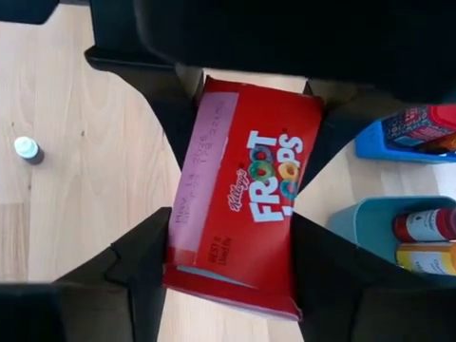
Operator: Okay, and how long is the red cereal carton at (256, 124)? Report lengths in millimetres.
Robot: about 68 millimetres
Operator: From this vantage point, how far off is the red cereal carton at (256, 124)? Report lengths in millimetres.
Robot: about 98 millimetres
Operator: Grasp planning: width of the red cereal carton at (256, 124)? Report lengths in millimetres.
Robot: about 34 millimetres
